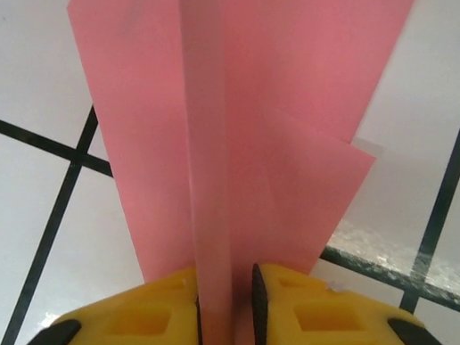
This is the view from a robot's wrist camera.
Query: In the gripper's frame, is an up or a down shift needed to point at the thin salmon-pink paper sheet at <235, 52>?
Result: Up.
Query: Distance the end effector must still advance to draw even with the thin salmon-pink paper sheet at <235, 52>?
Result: 3.1 centimeters.
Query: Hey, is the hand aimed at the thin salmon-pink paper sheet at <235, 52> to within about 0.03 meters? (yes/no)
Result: No.
